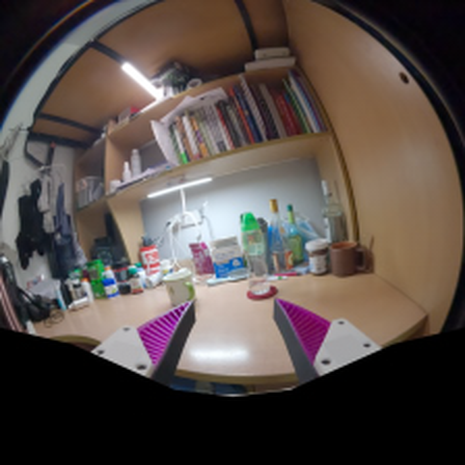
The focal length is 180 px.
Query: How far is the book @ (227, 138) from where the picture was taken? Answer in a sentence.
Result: The book @ (227, 138) lies at roughly 61.3 cm from the camera.
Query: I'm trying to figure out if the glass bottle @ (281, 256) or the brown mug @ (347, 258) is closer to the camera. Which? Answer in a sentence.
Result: In this photo, of the glass bottle @ (281, 256) and the brown mug @ (347, 258), the one closer to the camera is the brown mug.
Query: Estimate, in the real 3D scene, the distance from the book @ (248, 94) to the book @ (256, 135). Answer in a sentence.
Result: Between the book @ (248, 94) and the book @ (256, 135), the distance is 18.2 cm.
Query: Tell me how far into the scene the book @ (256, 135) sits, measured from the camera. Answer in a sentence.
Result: In this image, the depth of the book @ (256, 135) is roughly 56.5 cm.
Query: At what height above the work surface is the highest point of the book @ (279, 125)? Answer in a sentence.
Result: Measured up from the work surface, the highest point of the book @ (279, 125) is at 71.2 cm.
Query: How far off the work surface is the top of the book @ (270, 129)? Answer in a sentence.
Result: The top of the book @ (270, 129) is 74.3 cm above the work surface.
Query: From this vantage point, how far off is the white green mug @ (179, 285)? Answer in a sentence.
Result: Measured from the camera, the white green mug @ (179, 285) is 50.4 cm away.
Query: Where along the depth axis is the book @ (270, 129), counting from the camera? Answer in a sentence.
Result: Seen from the camera, the book @ (270, 129) lies at a depth of 55.5 cm.
